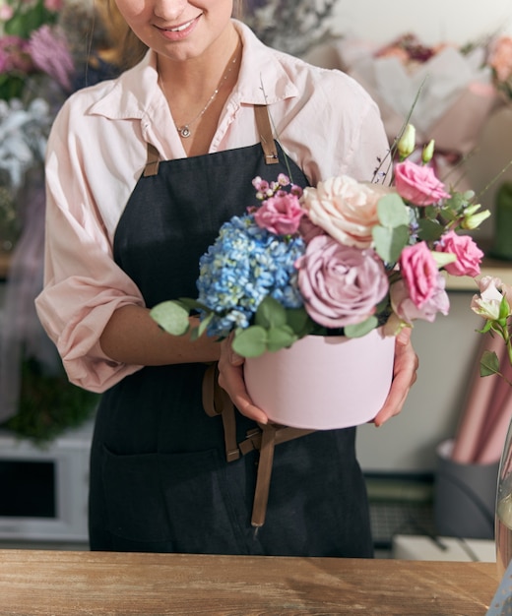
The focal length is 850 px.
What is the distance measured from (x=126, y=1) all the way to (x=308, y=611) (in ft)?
2.51

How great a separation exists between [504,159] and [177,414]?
181 centimetres

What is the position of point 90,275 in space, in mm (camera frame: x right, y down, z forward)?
(-238, -47, 1218)

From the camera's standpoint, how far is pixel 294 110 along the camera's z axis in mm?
1194

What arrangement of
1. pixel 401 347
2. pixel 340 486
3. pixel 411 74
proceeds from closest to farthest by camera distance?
pixel 401 347, pixel 340 486, pixel 411 74

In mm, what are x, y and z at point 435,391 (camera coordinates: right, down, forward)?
(617, 286, 2910)

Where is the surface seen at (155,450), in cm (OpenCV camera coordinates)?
(-15, 21, 127)

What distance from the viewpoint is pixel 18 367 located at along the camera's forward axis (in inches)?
96.7

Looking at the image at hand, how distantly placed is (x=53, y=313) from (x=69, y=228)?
123mm

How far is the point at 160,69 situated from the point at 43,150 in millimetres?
1217

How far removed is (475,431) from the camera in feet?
8.63

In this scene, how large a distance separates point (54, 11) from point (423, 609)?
205 centimetres

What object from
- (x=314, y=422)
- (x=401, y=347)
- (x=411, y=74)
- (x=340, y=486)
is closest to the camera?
(x=314, y=422)

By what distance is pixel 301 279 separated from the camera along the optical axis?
0.77 m

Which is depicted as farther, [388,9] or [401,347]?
[388,9]

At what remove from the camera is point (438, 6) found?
262 centimetres

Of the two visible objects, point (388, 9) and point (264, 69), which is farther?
point (388, 9)

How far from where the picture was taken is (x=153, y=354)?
3.85 ft

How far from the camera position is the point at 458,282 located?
2.39 metres

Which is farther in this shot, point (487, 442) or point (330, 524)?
point (487, 442)

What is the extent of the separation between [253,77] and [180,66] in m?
0.12

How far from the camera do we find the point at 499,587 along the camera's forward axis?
808mm

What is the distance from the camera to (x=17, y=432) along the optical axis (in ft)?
8.23
